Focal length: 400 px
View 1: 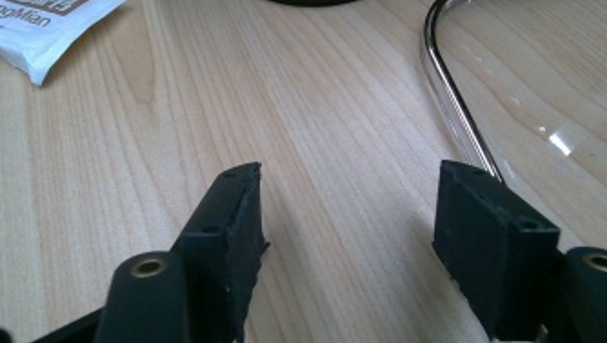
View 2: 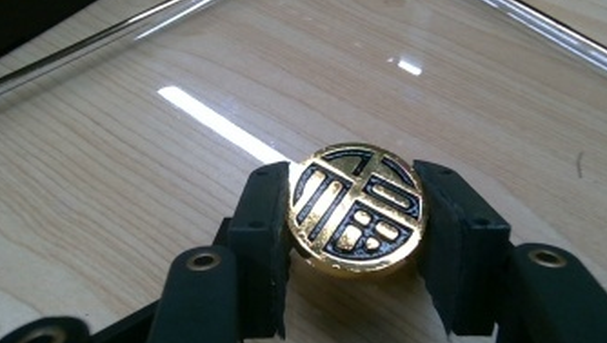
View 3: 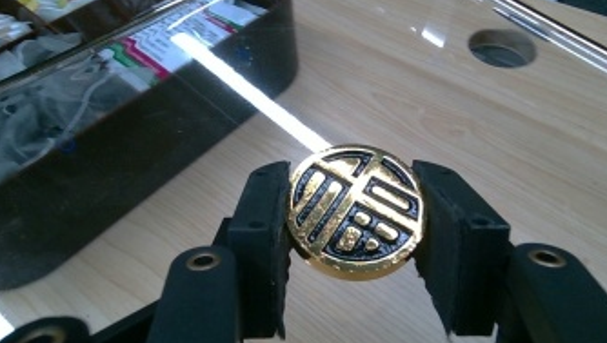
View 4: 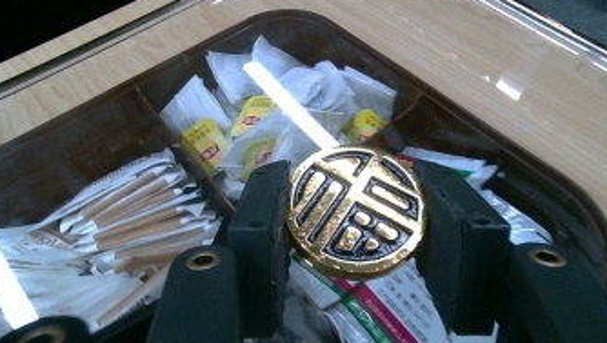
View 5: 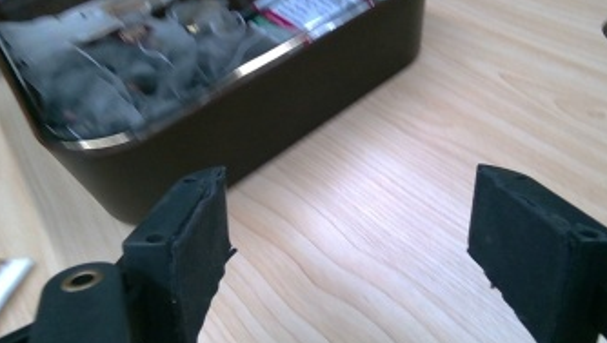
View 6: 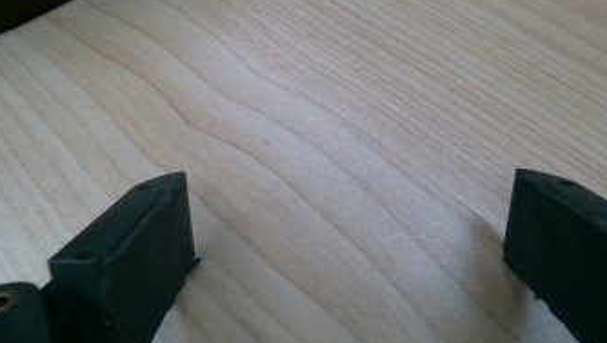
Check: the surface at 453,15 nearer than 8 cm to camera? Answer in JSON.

{"value": false}

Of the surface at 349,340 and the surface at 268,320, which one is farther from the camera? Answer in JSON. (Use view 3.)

{"value": "surface at 349,340"}

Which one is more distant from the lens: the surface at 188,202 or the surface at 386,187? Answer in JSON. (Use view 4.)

{"value": "surface at 188,202"}

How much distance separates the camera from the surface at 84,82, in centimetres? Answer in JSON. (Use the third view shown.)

{"value_cm": 21.4}

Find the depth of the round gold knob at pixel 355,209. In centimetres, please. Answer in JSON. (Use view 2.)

{"value_cm": 7.9}

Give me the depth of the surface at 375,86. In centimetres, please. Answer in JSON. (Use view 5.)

{"value_cm": 26.4}

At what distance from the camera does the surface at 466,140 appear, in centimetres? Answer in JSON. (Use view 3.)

{"value_cm": 24.1}

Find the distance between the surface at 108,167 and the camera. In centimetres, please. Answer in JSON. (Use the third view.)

{"value_cm": 20.2}

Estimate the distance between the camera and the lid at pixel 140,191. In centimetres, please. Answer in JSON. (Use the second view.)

{"value_cm": 12.7}

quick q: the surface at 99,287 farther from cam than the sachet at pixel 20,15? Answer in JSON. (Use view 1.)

{"value": false}

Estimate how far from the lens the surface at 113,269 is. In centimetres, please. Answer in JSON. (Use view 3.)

{"value_cm": 21.0}

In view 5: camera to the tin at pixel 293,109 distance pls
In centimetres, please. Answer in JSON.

{"value_cm": 22.4}

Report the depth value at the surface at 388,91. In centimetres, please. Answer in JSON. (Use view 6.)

{"value_cm": 12.5}

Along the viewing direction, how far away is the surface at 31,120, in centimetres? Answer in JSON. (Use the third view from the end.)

{"value_cm": 32.1}

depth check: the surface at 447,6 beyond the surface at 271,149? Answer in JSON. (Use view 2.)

{"value": true}

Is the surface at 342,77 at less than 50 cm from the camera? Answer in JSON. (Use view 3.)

{"value": true}

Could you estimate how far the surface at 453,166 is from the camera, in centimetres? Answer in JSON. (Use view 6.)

{"value_cm": 11.2}

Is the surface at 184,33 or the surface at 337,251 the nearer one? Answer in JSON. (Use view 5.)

{"value": "surface at 337,251"}

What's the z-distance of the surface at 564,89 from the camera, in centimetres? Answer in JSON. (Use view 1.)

{"value_cm": 13.2}

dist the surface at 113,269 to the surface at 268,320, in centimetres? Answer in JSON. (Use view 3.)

{"value_cm": 16.6}

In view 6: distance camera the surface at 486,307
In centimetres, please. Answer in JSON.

{"value_cm": 9.4}

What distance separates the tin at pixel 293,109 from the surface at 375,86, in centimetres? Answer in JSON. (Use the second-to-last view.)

{"value_cm": 7.1}

